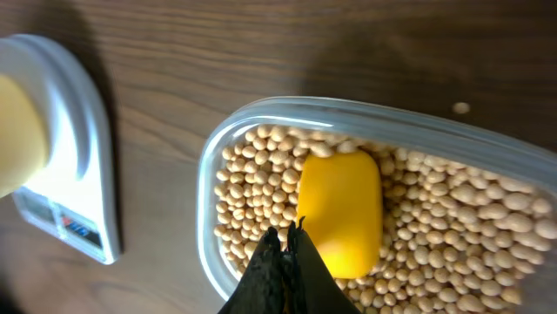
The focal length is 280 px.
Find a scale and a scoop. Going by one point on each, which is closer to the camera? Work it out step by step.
Scale: at (64, 200), depth ≈ 28.9 cm
Scoop: at (339, 197), depth ≈ 12.1 cm
Comparison: 12.1 < 28.9
Closer: scoop
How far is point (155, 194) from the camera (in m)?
0.265
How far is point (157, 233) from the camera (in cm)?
27.9
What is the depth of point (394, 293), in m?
0.141
